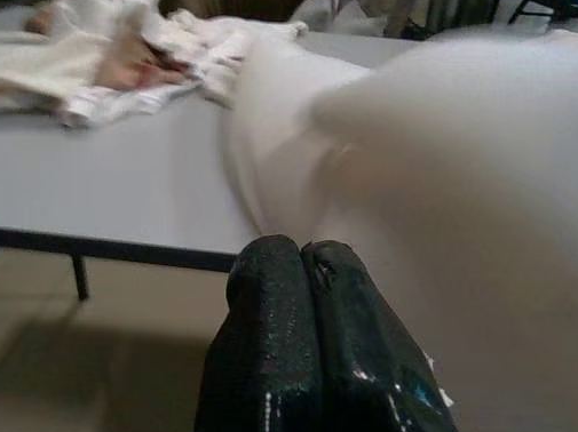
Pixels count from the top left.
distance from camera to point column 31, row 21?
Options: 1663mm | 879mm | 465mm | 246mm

465mm

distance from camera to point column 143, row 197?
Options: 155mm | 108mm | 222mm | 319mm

319mm

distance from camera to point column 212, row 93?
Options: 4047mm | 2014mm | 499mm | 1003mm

499mm

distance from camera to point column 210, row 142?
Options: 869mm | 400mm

400mm

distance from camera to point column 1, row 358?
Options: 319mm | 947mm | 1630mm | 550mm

947mm

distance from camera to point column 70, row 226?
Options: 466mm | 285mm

285mm

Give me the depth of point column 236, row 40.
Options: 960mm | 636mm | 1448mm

636mm

